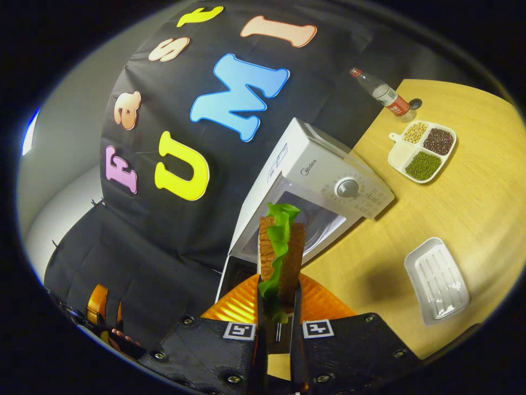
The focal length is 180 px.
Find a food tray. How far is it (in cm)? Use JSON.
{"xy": [397, 137], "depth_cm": 35.9}
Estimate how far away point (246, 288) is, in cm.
10.7
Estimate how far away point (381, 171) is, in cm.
40.8
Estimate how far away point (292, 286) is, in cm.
10.9
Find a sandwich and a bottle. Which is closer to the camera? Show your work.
Sandwich: at (280, 237), depth ~ 11.9 cm
Bottle: at (375, 86), depth ~ 29.7 cm
Comparison: 11.9 < 29.7
Closer: sandwich
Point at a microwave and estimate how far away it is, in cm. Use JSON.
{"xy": [316, 177], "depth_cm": 29.1}
